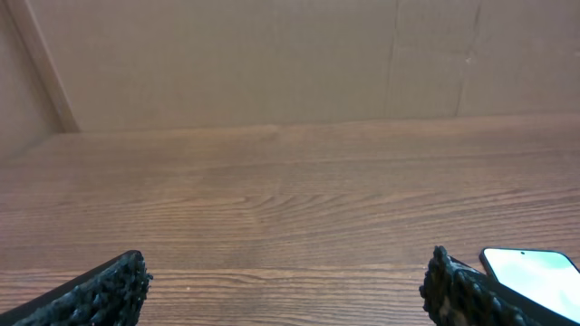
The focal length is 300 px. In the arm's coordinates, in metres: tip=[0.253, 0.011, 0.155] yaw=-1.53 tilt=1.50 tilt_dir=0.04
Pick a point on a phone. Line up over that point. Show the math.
Phone: at (538, 273)
Where the gripper would land: below the picture
Error right in the picture ~ 0.220 m
Error up in the picture ~ 0.115 m
Picture right, in the arm's axes = (cos(yaw), sin(yaw)) = (cos(-1.53), sin(-1.53)) = (0.041, -0.999)
Picture up, in the arm's axes = (-sin(yaw), cos(yaw)) = (0.999, 0.041)
Move = error right * picture right + error up * picture up = 0.220 * (0.041, -0.999) + 0.115 * (0.999, 0.041) = (0.124, -0.215) m
Target = tip + move = (0.253, 0.011) + (0.124, -0.215) = (0.377, -0.204) m
Distance to move = sqrt(0.124**2 + (-0.215)**2) = 0.248 m
Lined up already (within 0.02 m)? 0.248 >= 0.02, so no
